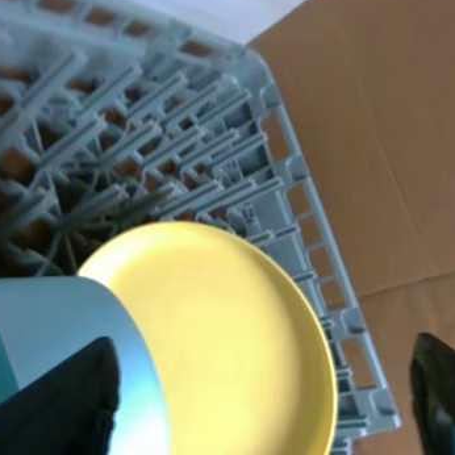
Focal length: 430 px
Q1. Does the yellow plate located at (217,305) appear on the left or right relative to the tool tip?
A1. left

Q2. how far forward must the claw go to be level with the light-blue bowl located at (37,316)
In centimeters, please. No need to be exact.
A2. 5

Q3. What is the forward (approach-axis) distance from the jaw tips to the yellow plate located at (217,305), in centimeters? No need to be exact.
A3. 16

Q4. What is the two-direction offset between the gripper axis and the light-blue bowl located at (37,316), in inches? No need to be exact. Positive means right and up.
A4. [-3, -1]

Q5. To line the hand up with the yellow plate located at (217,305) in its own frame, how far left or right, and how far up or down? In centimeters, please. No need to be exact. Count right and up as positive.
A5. [-3, -10]

